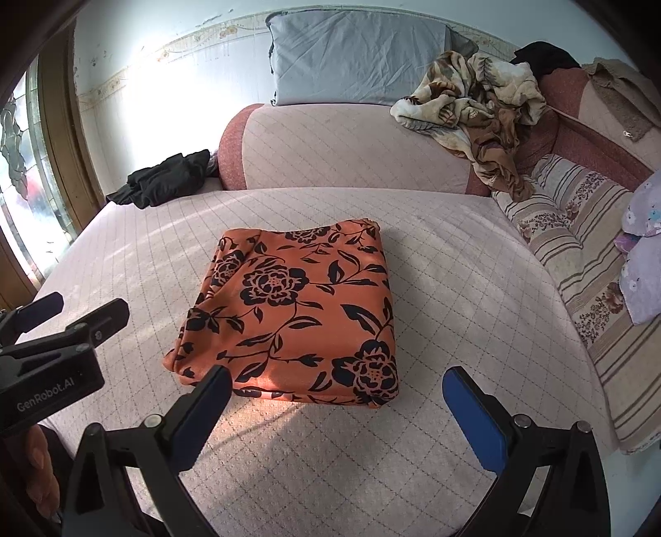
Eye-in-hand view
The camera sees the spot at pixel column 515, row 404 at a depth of 0.227 metres.
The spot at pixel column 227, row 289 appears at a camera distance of 0.303 metres.
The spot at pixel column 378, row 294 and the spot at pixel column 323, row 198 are 0.347 metres apart.
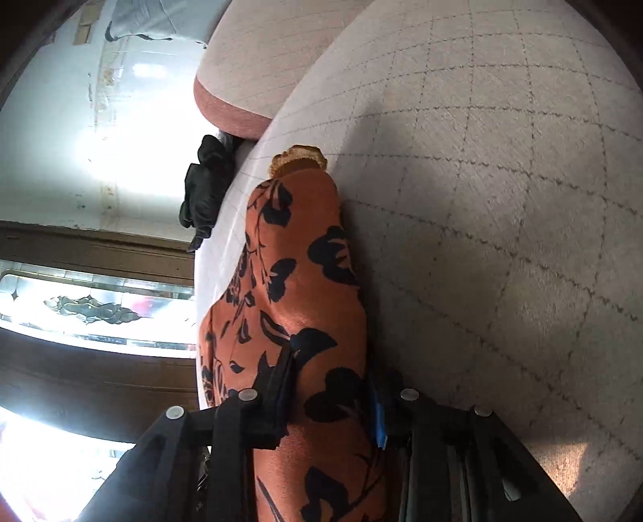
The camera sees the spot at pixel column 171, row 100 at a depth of 0.536 metres.
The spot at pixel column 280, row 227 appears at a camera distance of 0.122 metres.
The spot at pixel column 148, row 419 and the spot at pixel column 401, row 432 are 1.262 metres apart.
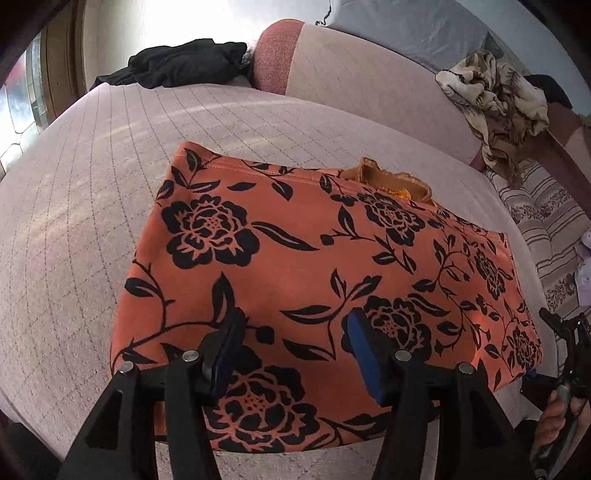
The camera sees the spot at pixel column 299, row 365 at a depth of 0.117 metres.
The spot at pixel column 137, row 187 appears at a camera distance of 0.182 metres.
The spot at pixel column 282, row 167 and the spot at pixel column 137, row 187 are 0.149 metres apart.
